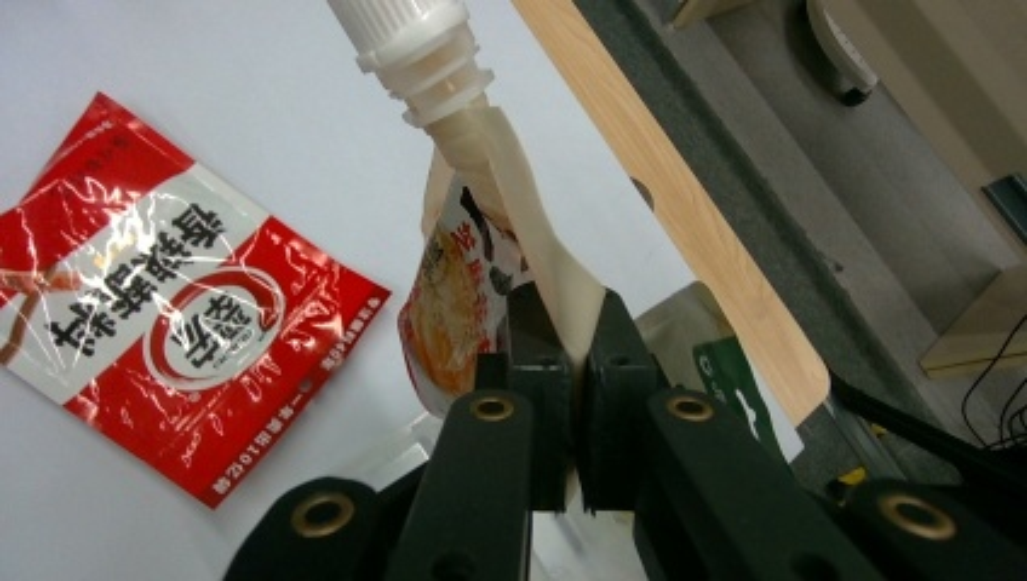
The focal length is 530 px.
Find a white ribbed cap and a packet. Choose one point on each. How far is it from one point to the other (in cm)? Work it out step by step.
White ribbed cap: pixel (391, 27), depth ≈ 7.9 cm
Packet: pixel (182, 318), depth ≈ 31.3 cm
Difference across the image ≈ 18.7 cm
Depth difference = 31.3 - 7.9 = 23.4 cm
Total distance = sqrt(difference across the image^2 + depth difference^2) = sqrt(18.7^2 + 23.4^2) = 30.0 cm
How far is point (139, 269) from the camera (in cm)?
31.3
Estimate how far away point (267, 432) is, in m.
0.30
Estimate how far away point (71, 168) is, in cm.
30.5
